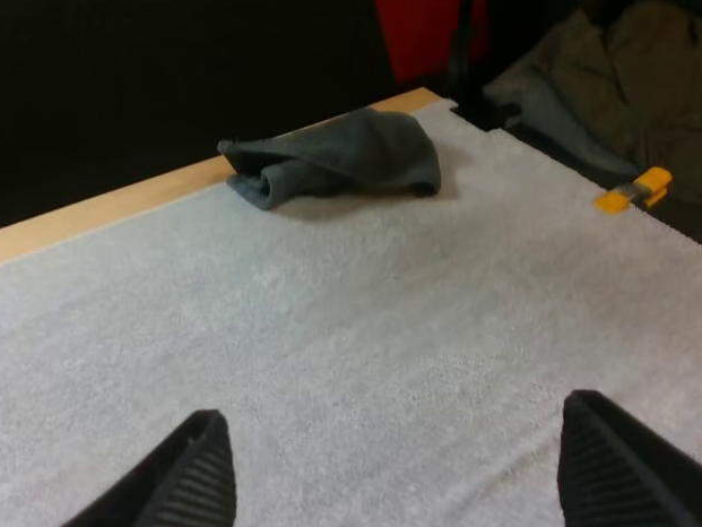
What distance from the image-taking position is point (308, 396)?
0.531 meters

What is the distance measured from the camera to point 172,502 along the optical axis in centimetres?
8.3

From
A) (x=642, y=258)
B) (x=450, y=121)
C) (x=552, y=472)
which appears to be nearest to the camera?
(x=552, y=472)

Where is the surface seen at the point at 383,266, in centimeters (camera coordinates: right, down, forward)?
(3.1, 0.3, 65.1)

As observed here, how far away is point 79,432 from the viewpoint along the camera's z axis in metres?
0.497

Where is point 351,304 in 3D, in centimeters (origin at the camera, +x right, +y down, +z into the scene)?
(0.0, 3.7, 60.9)

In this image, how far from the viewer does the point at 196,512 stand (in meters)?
0.092

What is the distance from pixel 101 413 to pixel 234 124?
0.429 meters

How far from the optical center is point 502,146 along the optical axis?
0.830 meters

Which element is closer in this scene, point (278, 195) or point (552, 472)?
point (552, 472)

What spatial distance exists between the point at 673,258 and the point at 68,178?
62.6 centimetres

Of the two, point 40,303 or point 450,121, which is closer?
point 40,303

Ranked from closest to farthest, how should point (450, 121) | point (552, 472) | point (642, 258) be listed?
point (552, 472), point (642, 258), point (450, 121)

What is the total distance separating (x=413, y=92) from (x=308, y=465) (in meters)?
0.583

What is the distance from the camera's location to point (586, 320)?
2.010 feet

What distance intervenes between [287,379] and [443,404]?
0.124 metres

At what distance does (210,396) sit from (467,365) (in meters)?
0.207

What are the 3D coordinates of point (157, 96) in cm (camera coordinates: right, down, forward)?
(-21.4, -18.5, 78.0)

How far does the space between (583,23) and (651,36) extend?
98mm

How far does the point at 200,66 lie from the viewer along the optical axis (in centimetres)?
80.6

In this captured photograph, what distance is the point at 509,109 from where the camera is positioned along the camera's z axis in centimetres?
90.9

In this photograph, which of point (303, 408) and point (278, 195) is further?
point (278, 195)

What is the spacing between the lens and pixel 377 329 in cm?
58.9
